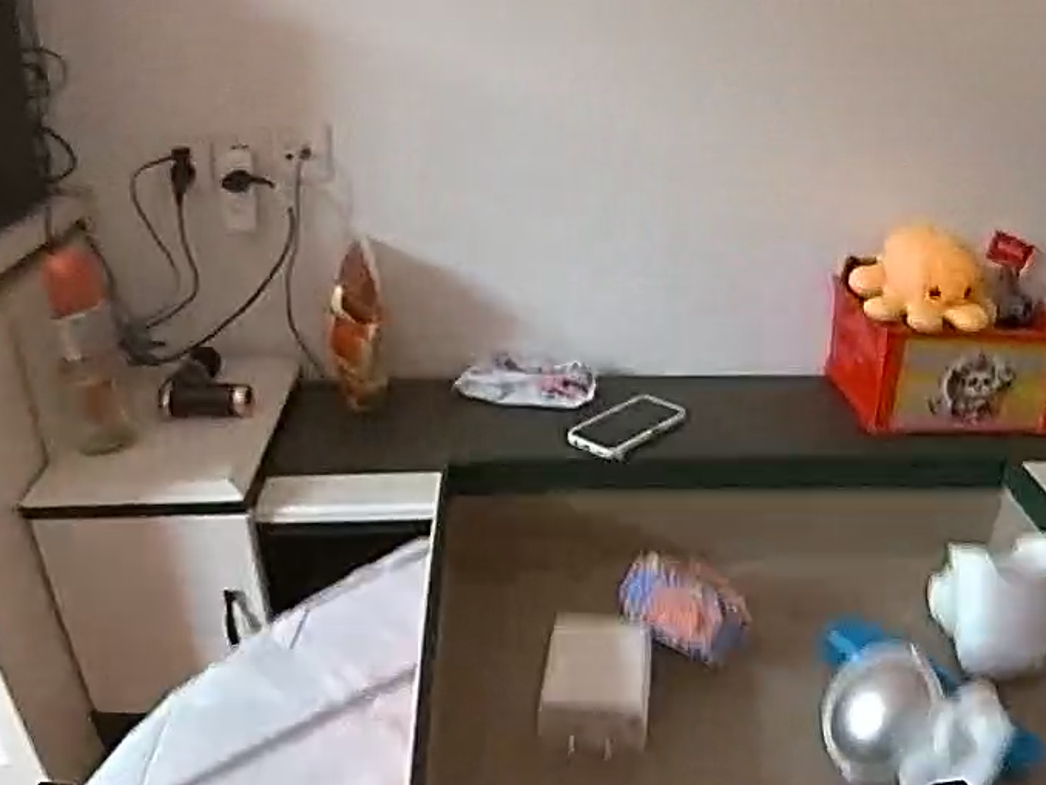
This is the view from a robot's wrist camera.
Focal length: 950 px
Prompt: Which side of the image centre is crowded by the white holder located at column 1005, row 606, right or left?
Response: right

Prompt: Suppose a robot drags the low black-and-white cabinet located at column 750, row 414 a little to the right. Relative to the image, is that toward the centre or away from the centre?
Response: away from the centre

